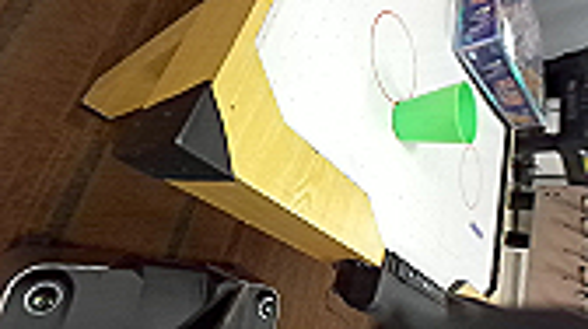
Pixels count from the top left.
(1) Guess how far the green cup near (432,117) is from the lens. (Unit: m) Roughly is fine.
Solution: 0.38
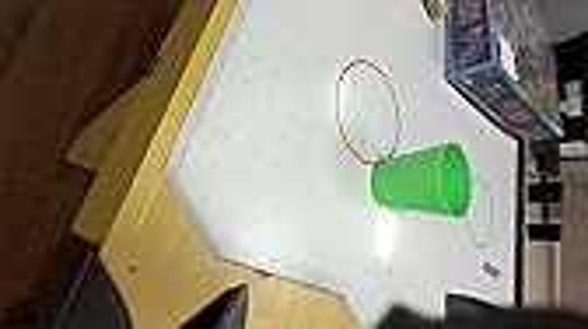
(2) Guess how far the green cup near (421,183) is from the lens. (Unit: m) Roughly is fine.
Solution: 0.31
